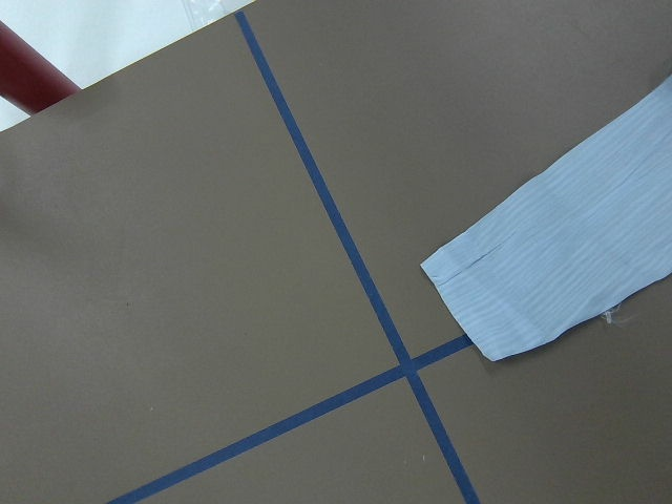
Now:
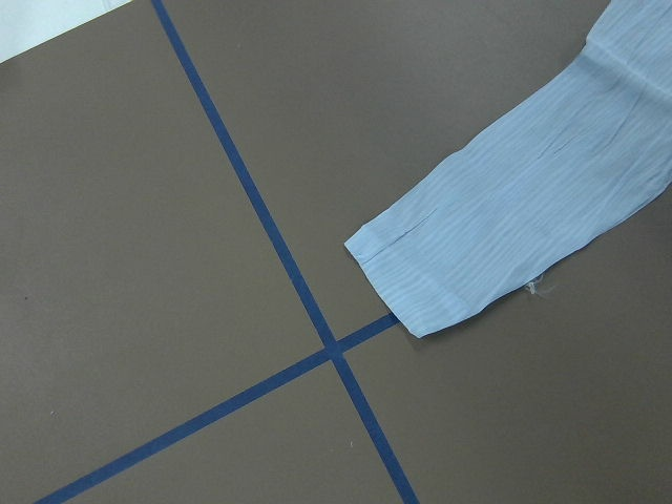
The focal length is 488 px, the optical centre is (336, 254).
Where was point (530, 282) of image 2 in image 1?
[607, 312]
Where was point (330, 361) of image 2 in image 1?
[405, 378]
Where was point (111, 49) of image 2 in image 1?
[200, 68]
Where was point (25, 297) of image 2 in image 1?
[127, 303]
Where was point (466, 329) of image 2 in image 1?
[539, 354]
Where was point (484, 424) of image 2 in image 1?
[554, 448]
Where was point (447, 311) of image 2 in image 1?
[521, 336]
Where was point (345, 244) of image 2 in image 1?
[422, 265]
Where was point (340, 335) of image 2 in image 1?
[415, 353]
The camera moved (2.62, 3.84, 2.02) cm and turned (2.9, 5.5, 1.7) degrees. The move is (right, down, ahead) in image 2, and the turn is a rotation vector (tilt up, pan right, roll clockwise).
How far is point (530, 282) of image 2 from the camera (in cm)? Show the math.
Match in image 1: (607, 312)
Lens distortion: small
Corrected for the turn = (607, 312) rotated by (-2.9, -5.5, -1.7) degrees = (552, 327)
Parallax in y = 327 - 282 = 45 px
Pixels from centre = 327 - 254 = 73 px
Depth = (focal length * move down - pixels from centre * move ahead) / parallax = (488 * 3.84 - 73 * 2.02) / 45 = (1873.92 - 147.46) / 45 = 1726.46 / 45 = 38.4 cm
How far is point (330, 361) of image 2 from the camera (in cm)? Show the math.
Match in image 1: (405, 378)
Lens distortion: small
Corrected for the turn = (405, 378) rotated by (-2.9, -5.5, -1.7) degrees = (362, 402)
Parallax in y = 402 - 361 = 41 px
Pixels from centre = 402 - 254 = 148 px
Depth = (focal length * move down - pixels from centre * move ahead) / parallax = (488 * 3.84 - 148 * 2.02) / 41 = (1873.92 - 298.96) / 41 = 1574.96 / 41 = 38.4 cm
